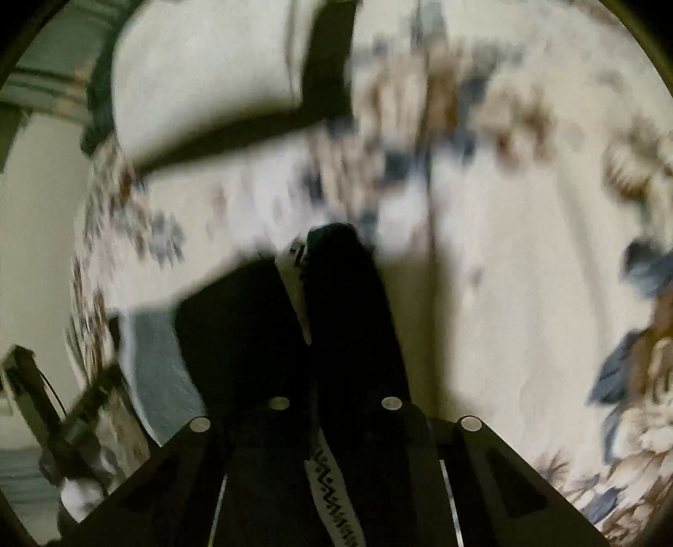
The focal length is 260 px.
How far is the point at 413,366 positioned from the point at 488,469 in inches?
2.17

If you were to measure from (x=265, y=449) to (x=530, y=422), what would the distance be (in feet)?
0.342

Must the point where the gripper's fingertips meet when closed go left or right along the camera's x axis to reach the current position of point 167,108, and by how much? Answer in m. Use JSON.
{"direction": "left", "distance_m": 0.146}

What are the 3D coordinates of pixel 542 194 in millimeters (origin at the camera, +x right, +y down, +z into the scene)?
(86, -37, 75)

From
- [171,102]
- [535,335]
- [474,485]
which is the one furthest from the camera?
[171,102]

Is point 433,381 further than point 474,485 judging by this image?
Yes

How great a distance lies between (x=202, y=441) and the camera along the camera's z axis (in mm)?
61

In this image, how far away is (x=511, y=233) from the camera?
0.269ft

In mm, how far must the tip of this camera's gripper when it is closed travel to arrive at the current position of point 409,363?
43

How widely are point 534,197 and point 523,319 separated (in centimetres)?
4.9

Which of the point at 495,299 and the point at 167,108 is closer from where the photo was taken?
the point at 495,299

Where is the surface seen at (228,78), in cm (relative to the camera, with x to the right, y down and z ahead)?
(-7.6, -14.9, 13.1)

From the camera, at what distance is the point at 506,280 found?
8.3 centimetres

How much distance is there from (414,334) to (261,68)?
0.187 meters

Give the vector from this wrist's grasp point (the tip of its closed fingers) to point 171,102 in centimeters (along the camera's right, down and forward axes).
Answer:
(-13.8, -19.2, 1.6)

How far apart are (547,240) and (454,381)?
2.71 inches

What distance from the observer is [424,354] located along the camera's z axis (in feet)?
0.317

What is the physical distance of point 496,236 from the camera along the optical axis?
0.278 feet

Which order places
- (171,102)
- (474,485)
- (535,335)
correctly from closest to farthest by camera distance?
(474,485), (535,335), (171,102)

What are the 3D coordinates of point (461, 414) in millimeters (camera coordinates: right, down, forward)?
(52, 53, 86)

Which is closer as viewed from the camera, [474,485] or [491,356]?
[474,485]

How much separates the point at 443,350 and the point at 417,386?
19mm

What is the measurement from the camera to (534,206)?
0.254 feet

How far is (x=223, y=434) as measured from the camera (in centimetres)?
6.6

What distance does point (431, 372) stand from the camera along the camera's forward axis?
95 mm

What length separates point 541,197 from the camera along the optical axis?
7.6 cm
